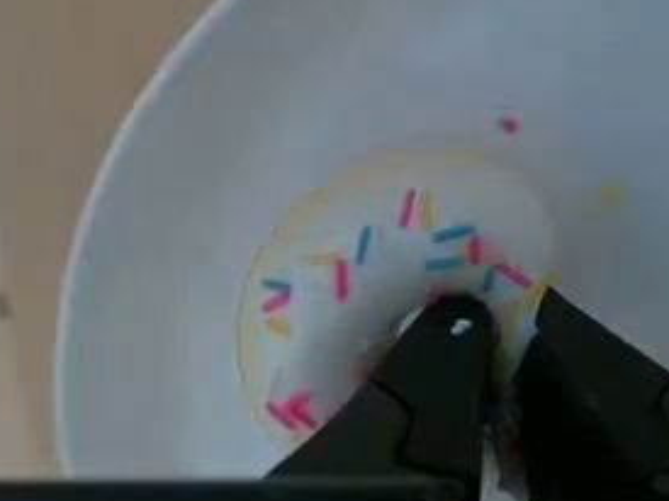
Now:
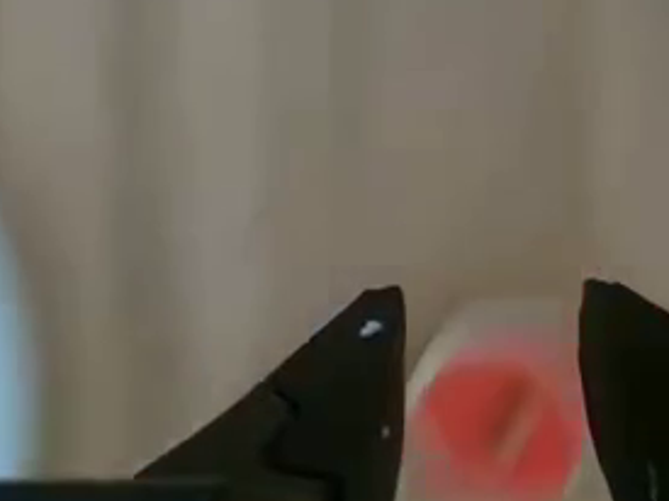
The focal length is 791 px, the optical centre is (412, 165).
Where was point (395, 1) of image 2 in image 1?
out of view
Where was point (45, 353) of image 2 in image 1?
out of view
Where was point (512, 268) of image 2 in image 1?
out of view
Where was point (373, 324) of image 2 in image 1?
on the gripper
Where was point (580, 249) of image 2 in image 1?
out of view
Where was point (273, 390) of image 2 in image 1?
on the gripper
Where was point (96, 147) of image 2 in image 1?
out of view
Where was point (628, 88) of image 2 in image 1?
out of view
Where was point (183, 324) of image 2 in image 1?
out of view
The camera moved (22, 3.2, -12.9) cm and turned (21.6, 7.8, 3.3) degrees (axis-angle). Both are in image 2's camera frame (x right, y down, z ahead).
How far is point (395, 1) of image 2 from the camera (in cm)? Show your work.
In image 1: out of view, so can't triangulate
Depth by eye: about 22.0 cm
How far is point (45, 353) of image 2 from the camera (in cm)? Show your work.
In image 1: out of view, so can't triangulate
Depth by eye: about 22.9 cm
